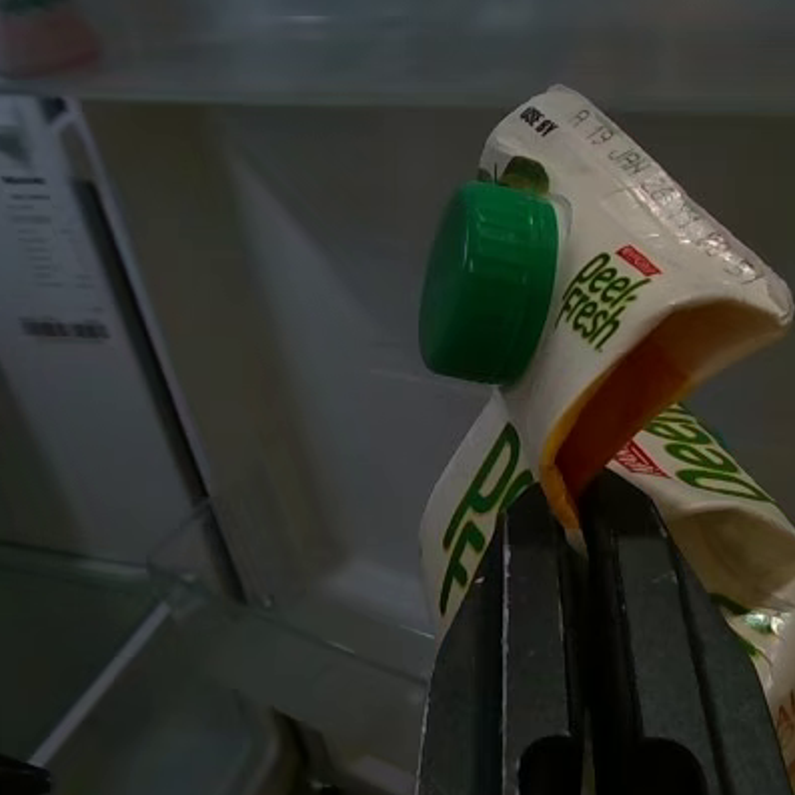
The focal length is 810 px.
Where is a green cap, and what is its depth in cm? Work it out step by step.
Pixel: (485, 285)
Opposite edges: (469, 381), (508, 187)
Apparent size = √((508 - 469)² + (381 - 187)²) = 198 px
True size ≈ 2.5 cm
Distance from the camera = focal length × true size / apparent size = 810 × 2.5 / 198 = 10.2 cm
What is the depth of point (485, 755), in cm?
6.6
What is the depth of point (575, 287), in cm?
9.5
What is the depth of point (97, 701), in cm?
45.8
